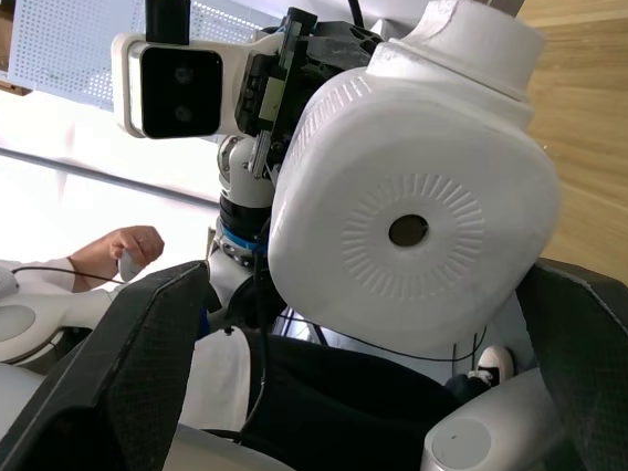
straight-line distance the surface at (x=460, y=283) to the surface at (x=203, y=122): 0.145 metres
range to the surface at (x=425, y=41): 0.079 metres
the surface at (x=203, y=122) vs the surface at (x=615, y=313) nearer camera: the surface at (x=615, y=313)
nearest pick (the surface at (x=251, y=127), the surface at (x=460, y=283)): the surface at (x=460, y=283)
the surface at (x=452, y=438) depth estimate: 0.394 metres
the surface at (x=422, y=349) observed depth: 0.097 metres
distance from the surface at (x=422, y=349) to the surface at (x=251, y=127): 0.135 metres
